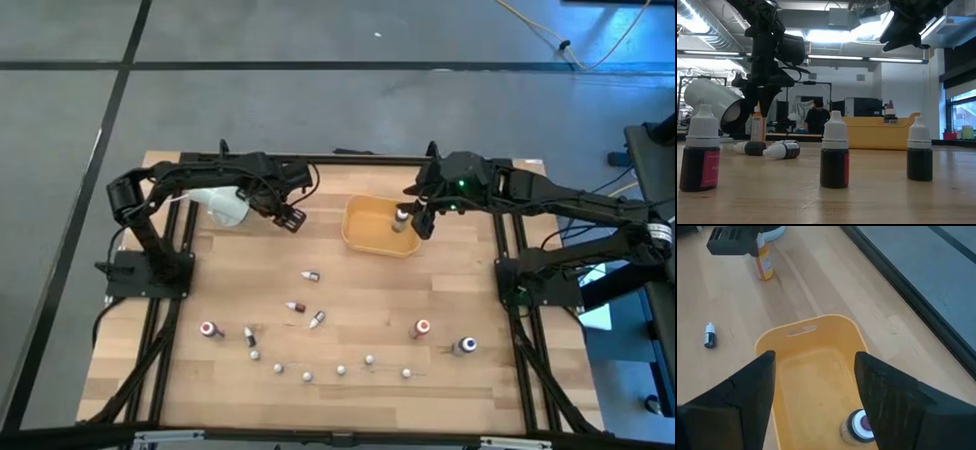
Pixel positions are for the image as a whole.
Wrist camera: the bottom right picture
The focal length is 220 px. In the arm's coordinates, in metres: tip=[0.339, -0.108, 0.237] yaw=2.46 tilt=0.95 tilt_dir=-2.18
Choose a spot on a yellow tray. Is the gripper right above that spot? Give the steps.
Yellow tray: pixel (812, 353)
Spot straight below the gripper: (817, 435)
Offset right in the picture ~ -0.003 m
Offset up in the picture ~ 0.124 m
Picture right, in the arm's axes = (cos(yaw), sin(yaw)) = (cos(2.46), sin(2.46)) = (-0.777, 0.630)
Picture up, in the arm's axes = (-sin(yaw), cos(yaw)) = (-0.630, -0.777)
Move = offset right * picture right + offset up * picture up = -0.003 * (-0.777, 0.630) + 0.124 * (-0.630, -0.777) = (-0.076, -0.098) m
Goal = tip + move = (0.339, -0.108) + (-0.076, -0.098) = (0.263, -0.206) m
Distance to move = sqrt((-0.076)**2 + (-0.098)**2) = 0.124 m
Lined up (within 0.02 m)? 0.124 >= 0.02, so no
